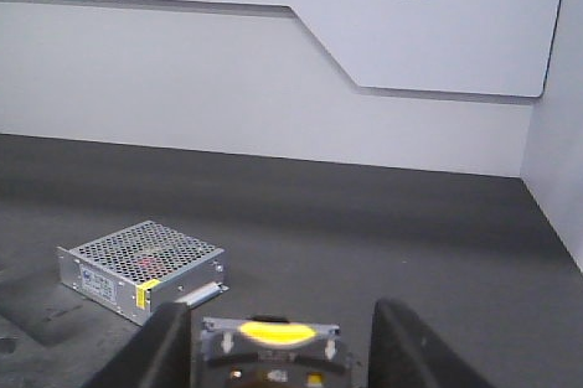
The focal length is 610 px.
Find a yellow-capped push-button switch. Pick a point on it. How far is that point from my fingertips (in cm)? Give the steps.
Where the fingertips would meet: pixel (281, 346), depth: about 12.0 cm
Yellow-capped push-button switch: pixel (274, 334), depth: about 11.1 cm
Forward = object depth - fingertip depth = 11.1 - 12.0 = -0.9 cm
Right of the fingertips: about -0.1 cm
Down from the fingertips: about -0.5 cm
Distance = sqrt(forward^2 + right^2 + down^2) = sqrt((-0.9)^2 + (-0.1)^2 + (-0.5)^2) = 1.0 cm
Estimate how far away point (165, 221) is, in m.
0.75
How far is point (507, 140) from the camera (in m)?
0.95
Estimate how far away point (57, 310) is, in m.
0.55
